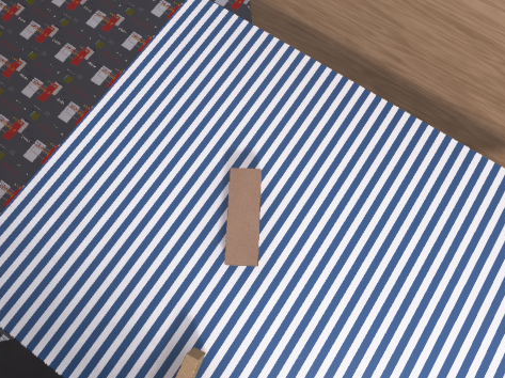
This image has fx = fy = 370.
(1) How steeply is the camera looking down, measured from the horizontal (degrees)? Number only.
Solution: 75
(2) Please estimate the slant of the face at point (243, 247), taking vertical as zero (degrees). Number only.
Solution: 90
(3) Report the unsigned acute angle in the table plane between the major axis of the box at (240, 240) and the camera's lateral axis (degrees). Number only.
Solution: 88
